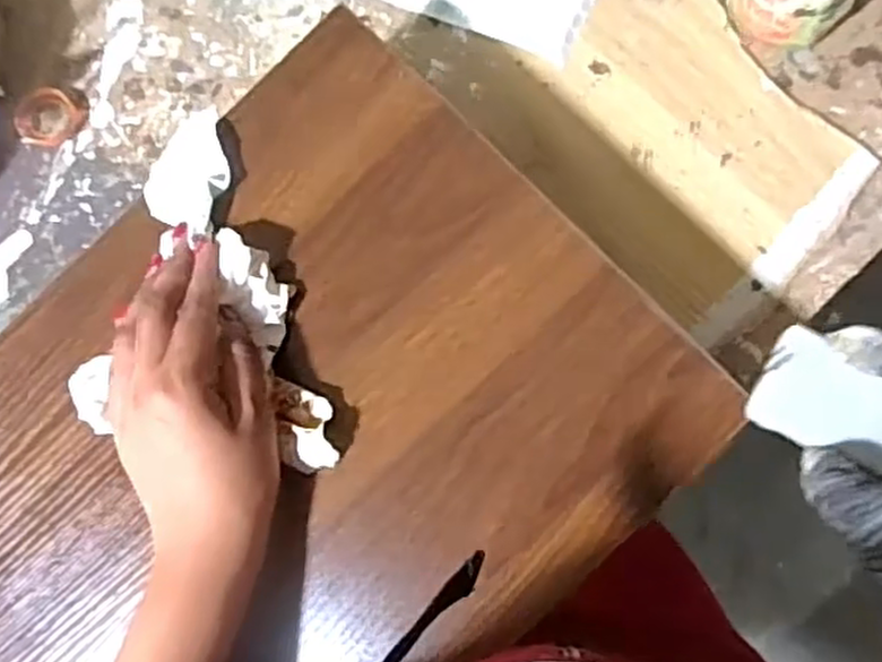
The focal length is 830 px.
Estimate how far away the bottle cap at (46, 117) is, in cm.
59.3
